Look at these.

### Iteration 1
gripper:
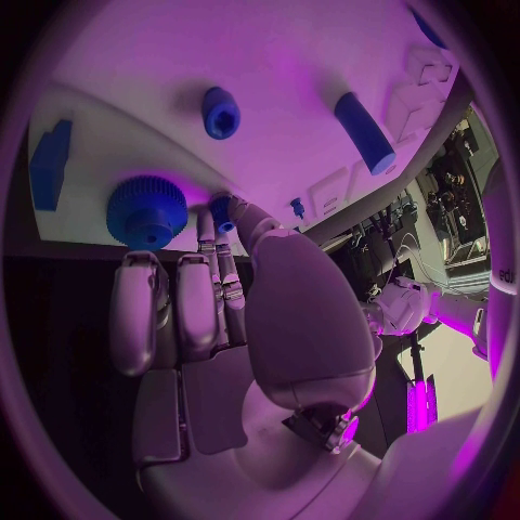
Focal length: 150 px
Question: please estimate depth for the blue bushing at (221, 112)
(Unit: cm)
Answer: Approx. 4cm

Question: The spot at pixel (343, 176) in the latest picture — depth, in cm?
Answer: Approx. 14cm


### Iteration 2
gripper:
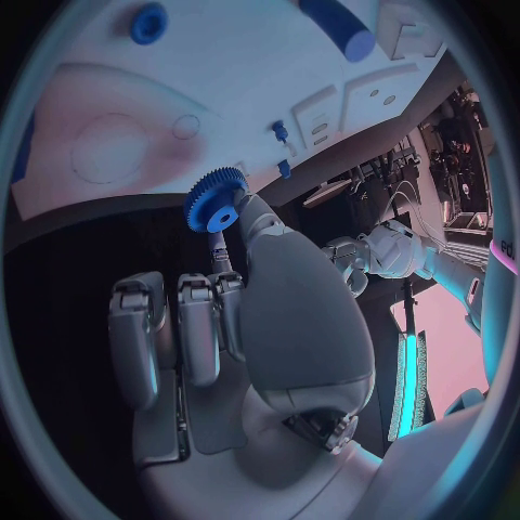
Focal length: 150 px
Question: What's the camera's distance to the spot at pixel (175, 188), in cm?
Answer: Approx. 17cm

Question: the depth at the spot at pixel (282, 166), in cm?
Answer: Approx. 24cm

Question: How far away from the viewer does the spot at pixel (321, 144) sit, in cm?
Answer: Approx. 21cm


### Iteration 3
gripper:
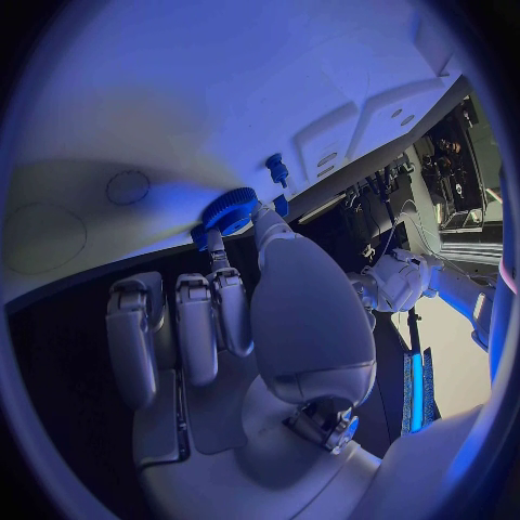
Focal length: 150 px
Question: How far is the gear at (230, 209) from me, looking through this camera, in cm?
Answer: Approx. 13cm

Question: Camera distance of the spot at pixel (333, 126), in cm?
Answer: Approx. 8cm

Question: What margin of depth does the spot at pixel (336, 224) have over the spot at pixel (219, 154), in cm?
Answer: Approx. 219cm

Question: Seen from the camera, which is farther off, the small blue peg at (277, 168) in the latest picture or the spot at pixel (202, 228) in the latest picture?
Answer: The spot at pixel (202, 228) in the latest picture

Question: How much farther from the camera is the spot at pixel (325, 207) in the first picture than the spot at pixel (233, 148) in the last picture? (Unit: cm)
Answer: 14cm

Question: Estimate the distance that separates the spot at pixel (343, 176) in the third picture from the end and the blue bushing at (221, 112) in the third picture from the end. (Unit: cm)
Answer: Approx. 16cm

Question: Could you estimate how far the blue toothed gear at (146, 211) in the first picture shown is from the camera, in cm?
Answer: Approx. 8cm

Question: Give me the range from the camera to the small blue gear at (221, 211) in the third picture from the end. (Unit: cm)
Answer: Approx. 12cm

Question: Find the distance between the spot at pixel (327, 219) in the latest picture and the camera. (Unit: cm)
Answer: Approx. 232cm

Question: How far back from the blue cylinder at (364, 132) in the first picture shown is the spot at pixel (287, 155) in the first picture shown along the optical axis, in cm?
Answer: Approx. 5cm

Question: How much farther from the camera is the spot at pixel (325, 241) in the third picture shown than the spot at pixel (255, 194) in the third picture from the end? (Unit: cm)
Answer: 222cm

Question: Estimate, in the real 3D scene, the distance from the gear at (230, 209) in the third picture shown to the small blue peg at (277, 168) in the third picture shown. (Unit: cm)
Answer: Approx. 5cm

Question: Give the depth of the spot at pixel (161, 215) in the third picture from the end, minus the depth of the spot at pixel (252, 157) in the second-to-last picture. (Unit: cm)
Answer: -10cm

